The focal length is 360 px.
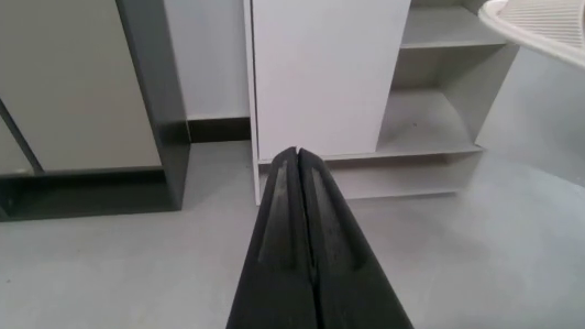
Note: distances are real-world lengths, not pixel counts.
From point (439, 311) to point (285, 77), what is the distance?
0.51 meters

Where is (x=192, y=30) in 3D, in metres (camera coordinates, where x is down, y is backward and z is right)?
(-0.312, -0.828, -0.233)

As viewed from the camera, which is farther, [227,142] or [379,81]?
[227,142]

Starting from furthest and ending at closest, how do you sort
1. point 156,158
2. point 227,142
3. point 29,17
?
point 227,142 > point 156,158 > point 29,17

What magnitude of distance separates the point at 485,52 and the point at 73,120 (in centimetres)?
81.8

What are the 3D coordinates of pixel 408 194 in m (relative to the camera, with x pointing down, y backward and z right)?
(0.071, -0.866, 0.273)

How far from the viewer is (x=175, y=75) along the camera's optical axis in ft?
2.83

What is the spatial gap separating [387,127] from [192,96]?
1.640 feet

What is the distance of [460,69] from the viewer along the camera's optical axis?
0.86 metres

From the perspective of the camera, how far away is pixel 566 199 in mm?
905

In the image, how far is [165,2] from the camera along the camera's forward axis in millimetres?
782

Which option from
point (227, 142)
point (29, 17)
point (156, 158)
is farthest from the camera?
point (227, 142)

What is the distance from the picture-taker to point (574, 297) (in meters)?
0.71

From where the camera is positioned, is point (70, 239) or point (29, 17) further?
point (70, 239)

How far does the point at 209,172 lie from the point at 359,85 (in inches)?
18.11

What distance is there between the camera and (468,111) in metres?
0.83

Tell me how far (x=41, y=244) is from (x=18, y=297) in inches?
4.87

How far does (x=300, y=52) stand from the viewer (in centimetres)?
60.2

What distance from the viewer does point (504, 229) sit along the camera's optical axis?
0.83 m

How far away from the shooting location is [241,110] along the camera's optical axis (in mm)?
985

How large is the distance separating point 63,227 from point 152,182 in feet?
0.72

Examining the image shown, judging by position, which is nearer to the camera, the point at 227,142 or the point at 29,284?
the point at 29,284

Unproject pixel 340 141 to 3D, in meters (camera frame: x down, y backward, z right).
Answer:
(-0.046, -0.737, 0.095)
